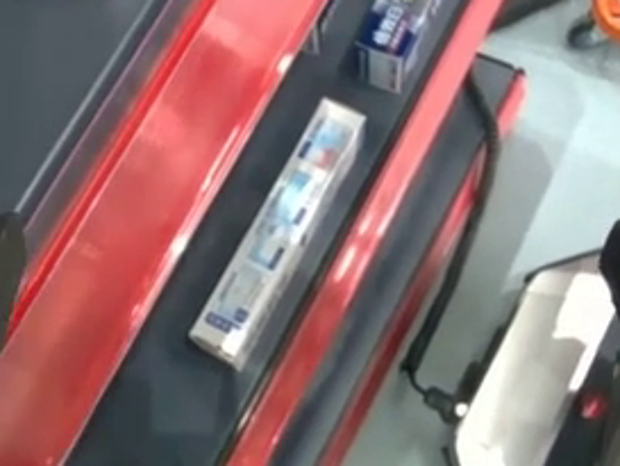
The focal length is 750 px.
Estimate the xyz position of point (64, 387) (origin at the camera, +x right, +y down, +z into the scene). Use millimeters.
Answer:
(-66, 42, 195)

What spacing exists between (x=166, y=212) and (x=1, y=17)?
0.072 meters

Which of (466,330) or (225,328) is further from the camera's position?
(466,330)

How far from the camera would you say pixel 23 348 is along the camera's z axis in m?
0.184

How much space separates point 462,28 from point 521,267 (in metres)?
0.504

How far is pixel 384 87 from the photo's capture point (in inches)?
25.80

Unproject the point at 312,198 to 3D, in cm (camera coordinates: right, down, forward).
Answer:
(0.2, -2.6, 59.0)

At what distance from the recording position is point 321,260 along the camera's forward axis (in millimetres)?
623

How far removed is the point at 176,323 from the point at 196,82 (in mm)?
423

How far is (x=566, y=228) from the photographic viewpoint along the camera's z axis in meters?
1.115

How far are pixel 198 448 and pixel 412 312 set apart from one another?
500mm

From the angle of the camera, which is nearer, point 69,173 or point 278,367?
point 69,173

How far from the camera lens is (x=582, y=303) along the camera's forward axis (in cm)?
84.3

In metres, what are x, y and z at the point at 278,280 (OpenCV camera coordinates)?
(-0.024, 0.037, 0.567)

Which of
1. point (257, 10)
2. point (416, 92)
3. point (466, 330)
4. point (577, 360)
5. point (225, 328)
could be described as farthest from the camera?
point (466, 330)

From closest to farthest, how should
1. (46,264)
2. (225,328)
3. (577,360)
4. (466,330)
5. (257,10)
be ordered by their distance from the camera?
(46,264) → (257,10) → (225,328) → (577,360) → (466,330)

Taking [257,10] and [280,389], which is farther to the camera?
[280,389]

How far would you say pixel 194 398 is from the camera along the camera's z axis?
1.927 feet

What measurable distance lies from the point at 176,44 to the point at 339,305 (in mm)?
436

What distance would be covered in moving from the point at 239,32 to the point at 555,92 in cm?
105.1

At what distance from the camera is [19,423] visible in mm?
186

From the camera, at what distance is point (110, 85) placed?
19.9cm

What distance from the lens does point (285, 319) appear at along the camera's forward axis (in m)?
0.604
